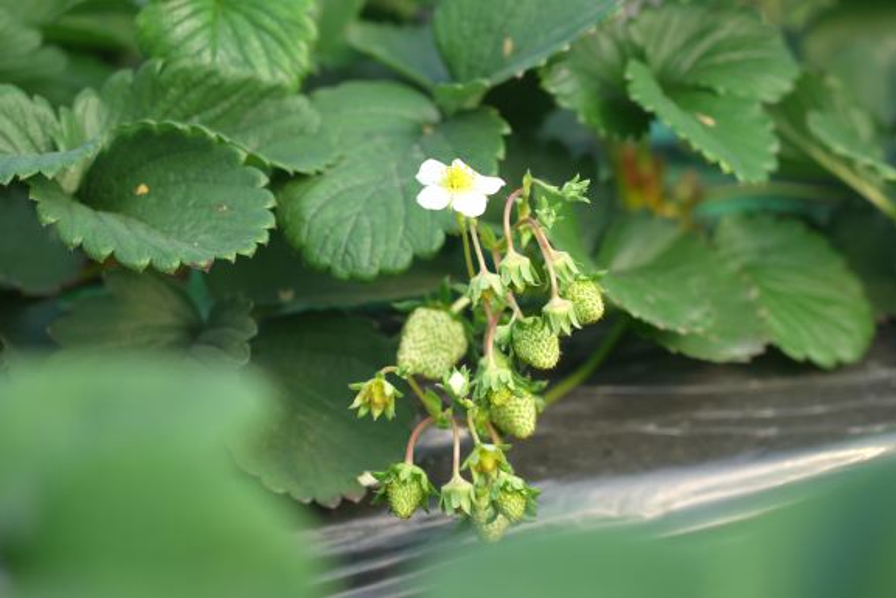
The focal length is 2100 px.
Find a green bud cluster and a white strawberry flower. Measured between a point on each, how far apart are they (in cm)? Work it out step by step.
Green bud cluster: at (488, 364), depth ≈ 61.2 cm
White strawberry flower: at (455, 187), depth ≈ 63.0 cm
Offset in the image plane ≈ 5.4 cm
Depth offset = 63.0 - 61.2 = 1.8 cm
Straight-line distance = √(offset in the image plane² + depth offset²) = √(5.4² + 1.8²) = 5.7 cm
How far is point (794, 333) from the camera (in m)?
0.772
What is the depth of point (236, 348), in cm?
67.3
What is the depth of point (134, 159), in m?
0.676
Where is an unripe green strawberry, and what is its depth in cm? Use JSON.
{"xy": [432, 344], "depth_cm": 64.1}
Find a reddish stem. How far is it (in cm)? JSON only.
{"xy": [545, 253], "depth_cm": 61.3}
